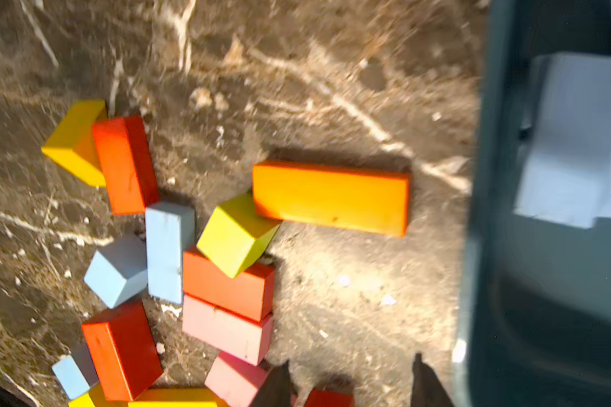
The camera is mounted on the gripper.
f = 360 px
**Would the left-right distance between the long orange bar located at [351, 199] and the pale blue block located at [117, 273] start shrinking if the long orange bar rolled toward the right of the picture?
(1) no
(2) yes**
1

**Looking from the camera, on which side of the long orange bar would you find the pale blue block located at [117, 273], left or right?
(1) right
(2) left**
2

